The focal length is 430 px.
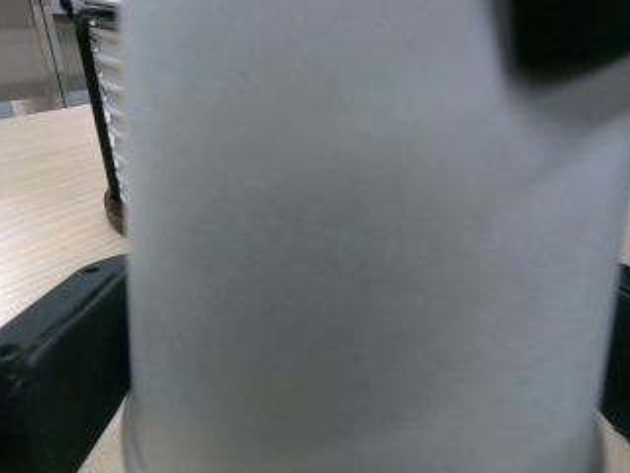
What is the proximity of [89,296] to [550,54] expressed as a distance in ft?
0.251

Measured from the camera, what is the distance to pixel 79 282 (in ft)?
0.251

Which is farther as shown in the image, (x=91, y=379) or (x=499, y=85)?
(x=91, y=379)

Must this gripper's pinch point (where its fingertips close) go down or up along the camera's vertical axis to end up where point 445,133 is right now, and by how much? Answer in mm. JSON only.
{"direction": "up", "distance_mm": 20}

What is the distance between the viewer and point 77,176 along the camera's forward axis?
334mm

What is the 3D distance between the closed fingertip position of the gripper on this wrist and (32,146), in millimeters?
381

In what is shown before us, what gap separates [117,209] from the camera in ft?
0.887

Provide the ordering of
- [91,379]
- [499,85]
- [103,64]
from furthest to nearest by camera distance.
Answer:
[103,64], [91,379], [499,85]

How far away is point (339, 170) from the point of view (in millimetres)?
50

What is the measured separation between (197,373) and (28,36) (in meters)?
1.771

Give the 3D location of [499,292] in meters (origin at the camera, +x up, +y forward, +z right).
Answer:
(-0.007, 0.054, 0.023)

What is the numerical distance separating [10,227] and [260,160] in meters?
0.287

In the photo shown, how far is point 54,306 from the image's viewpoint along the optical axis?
0.069 meters

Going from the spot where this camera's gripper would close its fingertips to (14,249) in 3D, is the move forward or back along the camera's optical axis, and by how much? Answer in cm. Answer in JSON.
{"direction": "forward", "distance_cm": 13.7}

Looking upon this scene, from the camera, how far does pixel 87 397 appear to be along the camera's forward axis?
69mm

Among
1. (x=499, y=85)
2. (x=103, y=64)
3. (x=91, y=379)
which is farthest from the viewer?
(x=103, y=64)

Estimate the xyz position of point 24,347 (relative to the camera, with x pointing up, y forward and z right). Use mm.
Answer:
(-15, 59, -40)

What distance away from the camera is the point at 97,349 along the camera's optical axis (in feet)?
0.235

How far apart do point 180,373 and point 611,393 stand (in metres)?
0.073

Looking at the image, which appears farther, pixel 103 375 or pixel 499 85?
pixel 103 375

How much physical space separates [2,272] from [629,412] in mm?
276

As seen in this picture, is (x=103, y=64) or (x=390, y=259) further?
(x=103, y=64)

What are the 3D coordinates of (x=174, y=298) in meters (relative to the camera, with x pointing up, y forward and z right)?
(-0.009, 0.061, -0.020)

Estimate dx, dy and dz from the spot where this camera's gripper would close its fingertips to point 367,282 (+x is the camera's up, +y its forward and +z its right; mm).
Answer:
(2, -61, -3)

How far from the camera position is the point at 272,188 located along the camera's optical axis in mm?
52

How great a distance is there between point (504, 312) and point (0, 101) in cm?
183.4

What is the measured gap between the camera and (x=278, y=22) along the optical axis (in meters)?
0.048
